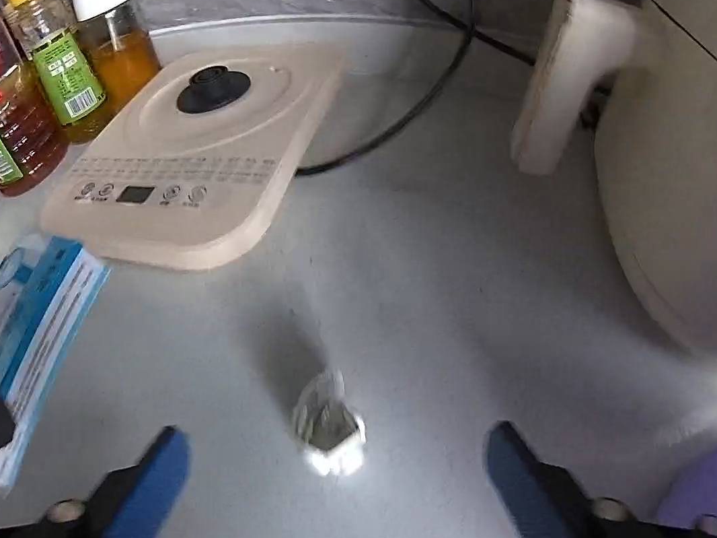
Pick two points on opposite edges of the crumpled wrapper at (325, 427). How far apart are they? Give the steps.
Real size ≈ 2.1 cm
Endpoints: (297, 441), (356, 413)
Size in pixels = √((356 − 297)² + (441 − 413)²) = 65 px
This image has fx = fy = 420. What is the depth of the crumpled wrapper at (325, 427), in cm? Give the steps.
Depth = focal length × real size / size in pixels = 420 × 2.1 / 65 = 13.6 cm
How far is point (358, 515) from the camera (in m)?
0.15
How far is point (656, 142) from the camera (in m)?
0.14
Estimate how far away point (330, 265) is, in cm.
20.9
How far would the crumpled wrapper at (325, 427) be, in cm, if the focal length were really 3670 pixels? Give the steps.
Depth = focal length × real size / size in pixels = 3670 × 2.1 / 65 = 118.6 cm
